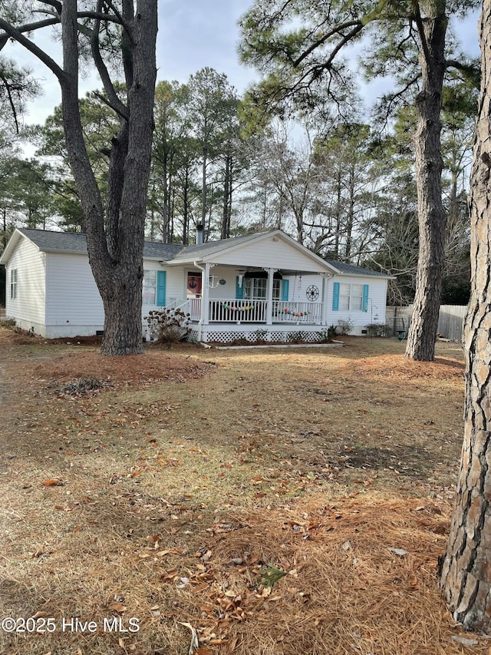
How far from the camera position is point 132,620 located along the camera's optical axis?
72.7 inches

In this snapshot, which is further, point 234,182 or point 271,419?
point 234,182

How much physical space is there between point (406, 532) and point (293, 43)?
36.1 ft

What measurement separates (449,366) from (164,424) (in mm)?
7064

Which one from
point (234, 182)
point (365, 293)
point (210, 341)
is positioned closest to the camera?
point (210, 341)

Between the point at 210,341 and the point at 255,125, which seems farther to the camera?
the point at 210,341

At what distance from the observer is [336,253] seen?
85.5 feet

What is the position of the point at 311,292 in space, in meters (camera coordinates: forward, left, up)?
(19.19, -3.11, 1.67)

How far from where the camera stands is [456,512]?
1.80 metres

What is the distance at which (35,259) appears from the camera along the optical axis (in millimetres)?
14938

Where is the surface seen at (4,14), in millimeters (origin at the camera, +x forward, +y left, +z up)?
(9367, 5564, 7223)

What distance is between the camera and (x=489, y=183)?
70.9 inches

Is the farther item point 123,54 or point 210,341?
point 210,341

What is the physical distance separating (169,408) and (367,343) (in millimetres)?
12737

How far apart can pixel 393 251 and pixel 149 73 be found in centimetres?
1876

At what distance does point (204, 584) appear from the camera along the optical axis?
2.07 m

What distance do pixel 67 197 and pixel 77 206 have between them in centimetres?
204

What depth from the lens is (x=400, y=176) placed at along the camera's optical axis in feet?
77.0

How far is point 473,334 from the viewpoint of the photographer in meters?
1.79

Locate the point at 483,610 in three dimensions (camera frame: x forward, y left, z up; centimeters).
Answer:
(161, -95, -113)

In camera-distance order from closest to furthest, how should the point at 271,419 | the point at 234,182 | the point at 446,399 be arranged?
the point at 271,419, the point at 446,399, the point at 234,182

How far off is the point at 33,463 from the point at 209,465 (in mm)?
1586

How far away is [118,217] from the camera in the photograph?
9.03m
